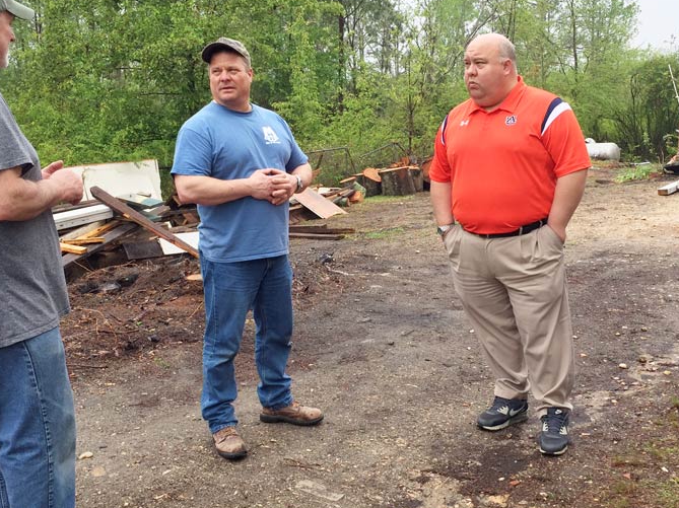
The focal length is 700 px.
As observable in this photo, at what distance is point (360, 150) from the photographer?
61.4 ft

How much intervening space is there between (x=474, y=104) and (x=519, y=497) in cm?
191

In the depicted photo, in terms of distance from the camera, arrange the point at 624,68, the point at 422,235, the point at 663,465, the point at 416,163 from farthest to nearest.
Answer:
the point at 624,68 → the point at 416,163 → the point at 422,235 → the point at 663,465

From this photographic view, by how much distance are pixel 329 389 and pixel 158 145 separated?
31.2 feet

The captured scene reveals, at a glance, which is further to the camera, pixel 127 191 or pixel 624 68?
pixel 624 68

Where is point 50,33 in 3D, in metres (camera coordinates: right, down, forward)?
(-5.06, -3.86, 12.37)

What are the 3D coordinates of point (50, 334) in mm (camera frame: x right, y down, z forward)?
(-1010, 280, 2473)

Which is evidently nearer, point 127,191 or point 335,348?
point 335,348

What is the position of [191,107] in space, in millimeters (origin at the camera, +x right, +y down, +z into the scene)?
(-2701, -2670, 12851)

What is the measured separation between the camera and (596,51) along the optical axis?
27927 mm

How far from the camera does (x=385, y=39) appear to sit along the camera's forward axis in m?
25.5

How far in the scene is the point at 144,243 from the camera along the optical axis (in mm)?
8077

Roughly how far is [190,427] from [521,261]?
2103 millimetres

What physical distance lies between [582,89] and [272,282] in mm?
24633

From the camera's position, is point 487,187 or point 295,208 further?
point 295,208

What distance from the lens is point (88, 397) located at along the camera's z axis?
4631 millimetres

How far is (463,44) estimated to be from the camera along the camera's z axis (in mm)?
20907

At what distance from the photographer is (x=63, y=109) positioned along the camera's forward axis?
1296 cm

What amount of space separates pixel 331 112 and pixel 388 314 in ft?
44.9

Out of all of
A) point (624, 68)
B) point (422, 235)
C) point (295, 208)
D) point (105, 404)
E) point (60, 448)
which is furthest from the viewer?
point (624, 68)

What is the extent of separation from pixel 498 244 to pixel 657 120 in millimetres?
20505

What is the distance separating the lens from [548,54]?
88.2 feet

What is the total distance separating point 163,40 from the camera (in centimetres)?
1170
